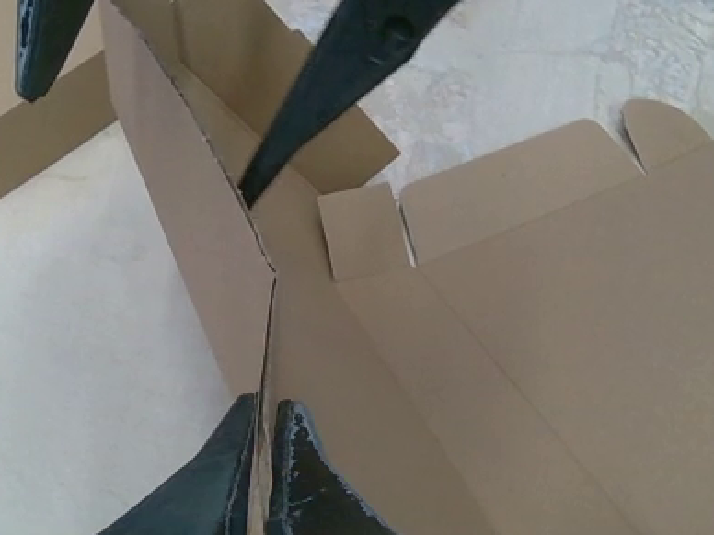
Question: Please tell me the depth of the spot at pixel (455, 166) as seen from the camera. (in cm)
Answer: Approx. 52.1 centimetres.

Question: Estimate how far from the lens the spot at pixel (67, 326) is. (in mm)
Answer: Approx. 460 millimetres.

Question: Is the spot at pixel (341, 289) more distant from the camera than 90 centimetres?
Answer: No.

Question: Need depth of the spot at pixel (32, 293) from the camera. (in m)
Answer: Approx. 0.470 metres.

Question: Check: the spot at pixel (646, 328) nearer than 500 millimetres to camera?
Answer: Yes.

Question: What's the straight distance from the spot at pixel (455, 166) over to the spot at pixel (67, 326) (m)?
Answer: Approx. 0.289 metres.

